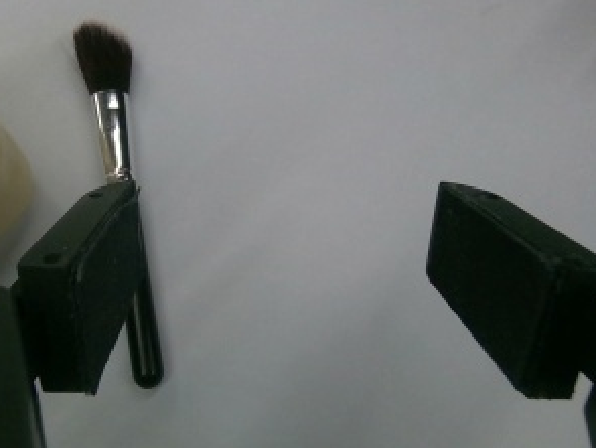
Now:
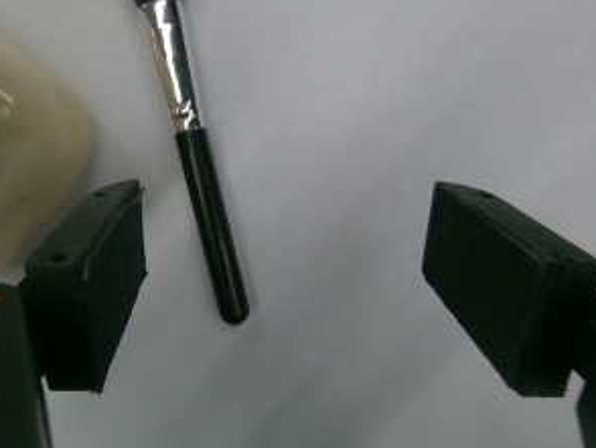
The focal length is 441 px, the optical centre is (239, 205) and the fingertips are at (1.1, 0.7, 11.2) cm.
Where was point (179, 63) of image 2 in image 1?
[122, 138]
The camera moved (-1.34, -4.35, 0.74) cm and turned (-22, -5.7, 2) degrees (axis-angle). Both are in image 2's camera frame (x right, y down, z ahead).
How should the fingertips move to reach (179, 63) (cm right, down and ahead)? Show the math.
In image 1: (122, 138)
Lens distortion: small
With the camera's turn undone = (122, 138) rotated by (22, 5.7, -2) degrees = (149, -48)
Disparity in y = -48 - 63 = -111 px
Pixels from centre = -48 - 205 = -253 px
Depth = (focal length · move down - pixels from centre · move ahead) / disparity = (441 · (-4.35) - (-253) · 0.74) / (-111) = (-1918.35 - (-187.22)) / (-111) = -1731.13 / (-111) = 15.6 cm
Right of the camera = (x - centre x) · depth / focal length = (179 - 239) · 15.6 / 441 = -2.1 cm
Down from the camera = (y - centre y) · depth / focal length = (63 - 205) · 15.6 / 441 = -5.0 cm
From the fingertips = (right, down, depth) - fingertips = (-2.1, -5.0, 15.6) - (1.1, 0.7, 11.2) = (-3.2, -5.7, 4.4) cm
Is that point where the fingertips would close? no
